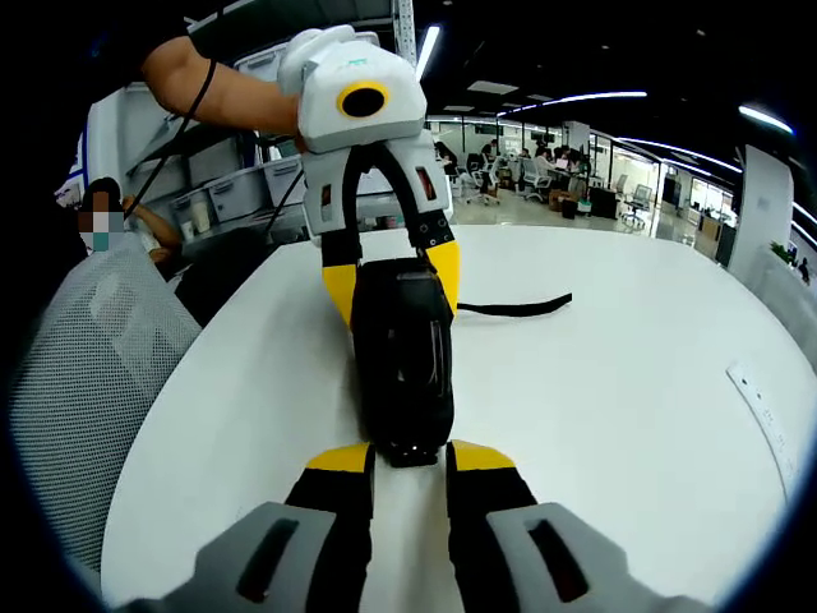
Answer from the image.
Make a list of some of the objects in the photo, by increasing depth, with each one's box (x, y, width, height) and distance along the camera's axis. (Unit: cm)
1. cardboard box: [549, 189, 29, 23]; 373.3 cm
2. white office chair: [466, 156, 34, 50]; 403.8 cm
3. white office chair: [521, 158, 30, 44]; 421.1 cm

